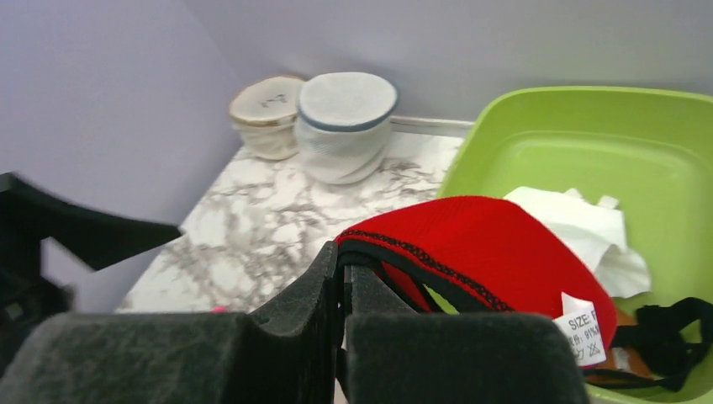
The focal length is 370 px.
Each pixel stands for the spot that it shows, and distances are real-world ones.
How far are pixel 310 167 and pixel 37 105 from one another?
0.43 metres

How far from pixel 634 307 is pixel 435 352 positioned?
0.44 meters

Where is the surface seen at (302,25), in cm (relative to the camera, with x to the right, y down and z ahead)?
(-9.9, -30.9, 62.8)

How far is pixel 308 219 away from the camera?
2.014 feet

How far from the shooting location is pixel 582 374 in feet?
0.10

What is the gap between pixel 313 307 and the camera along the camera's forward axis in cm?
8.1

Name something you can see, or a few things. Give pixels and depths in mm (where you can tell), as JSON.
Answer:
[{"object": "crumpled white cloth", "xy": [588, 224], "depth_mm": 410}, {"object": "bra", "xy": [483, 248]}]

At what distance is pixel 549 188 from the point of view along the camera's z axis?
48.4cm

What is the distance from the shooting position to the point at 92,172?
0.63 meters

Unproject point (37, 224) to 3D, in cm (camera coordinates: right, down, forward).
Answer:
(-22.3, 1.4, 24.9)

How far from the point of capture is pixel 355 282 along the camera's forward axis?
0.10m

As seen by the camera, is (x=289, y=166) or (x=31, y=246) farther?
(x=289, y=166)

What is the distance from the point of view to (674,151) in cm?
43.7

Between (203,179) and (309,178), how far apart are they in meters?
0.29

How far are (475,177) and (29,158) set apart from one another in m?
0.68

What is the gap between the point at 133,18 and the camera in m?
0.64

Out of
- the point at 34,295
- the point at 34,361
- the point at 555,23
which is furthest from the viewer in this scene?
the point at 555,23

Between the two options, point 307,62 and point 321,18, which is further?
point 307,62
